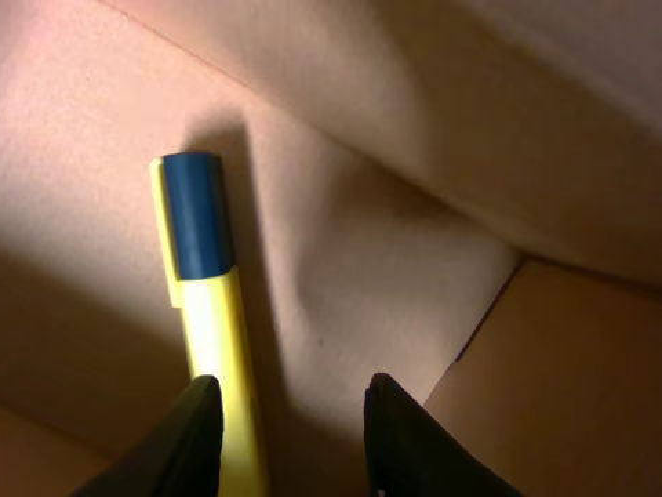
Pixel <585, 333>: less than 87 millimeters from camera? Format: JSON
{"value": false}

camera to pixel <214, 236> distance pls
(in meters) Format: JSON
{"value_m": 0.126}

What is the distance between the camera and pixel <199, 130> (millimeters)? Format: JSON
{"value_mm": 135}

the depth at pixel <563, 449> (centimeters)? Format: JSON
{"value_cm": 10.3}

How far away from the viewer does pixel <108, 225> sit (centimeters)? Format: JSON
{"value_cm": 13.6}

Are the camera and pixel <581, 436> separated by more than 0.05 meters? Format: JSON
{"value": true}

